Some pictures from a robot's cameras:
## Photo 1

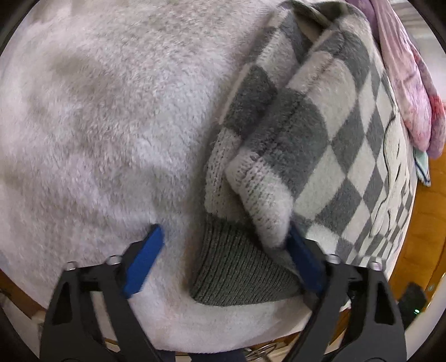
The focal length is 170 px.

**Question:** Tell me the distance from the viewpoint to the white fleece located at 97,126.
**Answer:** 0.107 m.

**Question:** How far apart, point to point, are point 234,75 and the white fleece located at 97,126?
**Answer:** 0.130 m.

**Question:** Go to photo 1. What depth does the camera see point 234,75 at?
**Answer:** 0.142 m.

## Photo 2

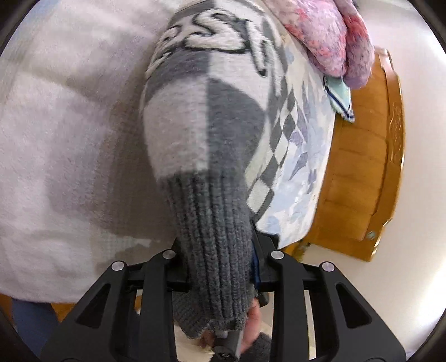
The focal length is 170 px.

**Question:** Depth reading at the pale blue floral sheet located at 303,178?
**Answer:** 0.759 m.

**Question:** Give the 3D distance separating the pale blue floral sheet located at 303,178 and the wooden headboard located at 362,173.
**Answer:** 0.529 m.

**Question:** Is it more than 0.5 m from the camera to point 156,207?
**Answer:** Nope.

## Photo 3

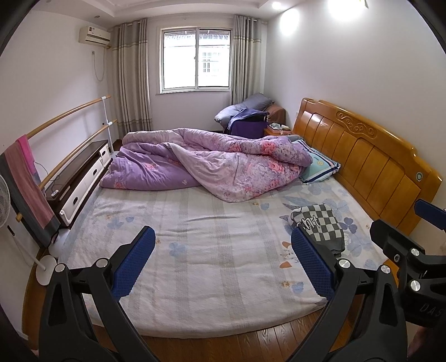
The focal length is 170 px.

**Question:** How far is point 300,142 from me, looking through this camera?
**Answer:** 1.702 m.

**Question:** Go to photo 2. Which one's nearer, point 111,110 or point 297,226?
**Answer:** Point 111,110.

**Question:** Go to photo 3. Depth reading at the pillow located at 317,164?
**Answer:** 1.337 m.

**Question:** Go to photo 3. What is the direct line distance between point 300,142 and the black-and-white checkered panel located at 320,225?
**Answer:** 1.146 m.

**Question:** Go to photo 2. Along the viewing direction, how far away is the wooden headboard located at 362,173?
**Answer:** 0.843 m.

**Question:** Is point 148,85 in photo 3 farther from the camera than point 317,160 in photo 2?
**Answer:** Yep.

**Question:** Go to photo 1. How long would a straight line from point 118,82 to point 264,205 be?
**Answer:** 0.150 m.

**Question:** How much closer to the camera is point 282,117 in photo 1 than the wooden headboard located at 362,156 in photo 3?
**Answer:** 0.893 m.

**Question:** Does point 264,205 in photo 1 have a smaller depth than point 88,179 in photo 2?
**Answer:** Yep.

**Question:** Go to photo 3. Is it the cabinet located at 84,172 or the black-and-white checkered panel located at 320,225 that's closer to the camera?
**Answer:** The black-and-white checkered panel.

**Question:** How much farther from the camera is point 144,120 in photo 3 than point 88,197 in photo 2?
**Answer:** 2.897 m.

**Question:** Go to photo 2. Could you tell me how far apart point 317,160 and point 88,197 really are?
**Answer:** 1.003 m.

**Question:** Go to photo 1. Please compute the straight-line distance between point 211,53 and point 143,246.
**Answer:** 0.171 m.

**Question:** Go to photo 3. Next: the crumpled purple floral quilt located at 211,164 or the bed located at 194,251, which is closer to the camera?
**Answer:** The bed.

